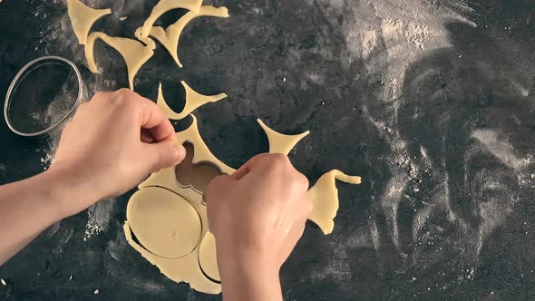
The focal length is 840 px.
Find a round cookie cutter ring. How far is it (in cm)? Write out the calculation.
Pixel: (22, 76)
Opposite edges: (9, 128), (70, 61)
Apparent size = √((70 − 9)² + (128 − 61)²) = 91 px
Physical size ≈ 9.2 cm
Depth = focal length × physical size ÷ apparent size = 840 × 9.2 ÷ 91 = 84.9 cm
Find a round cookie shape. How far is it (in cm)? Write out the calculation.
Pixel: (163, 222)
Opposite edges: (132, 196), (194, 247)
Apparent size = √((194 − 132)² + (247 − 196)²) = 80 px
Physical size ≈ 8.1 cm
Depth = focal length × physical size ÷ apparent size = 840 × 8.1 ÷ 80 = 85.0 cm
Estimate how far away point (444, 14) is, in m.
0.85
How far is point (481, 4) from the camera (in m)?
0.85
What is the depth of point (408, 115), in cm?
84.5
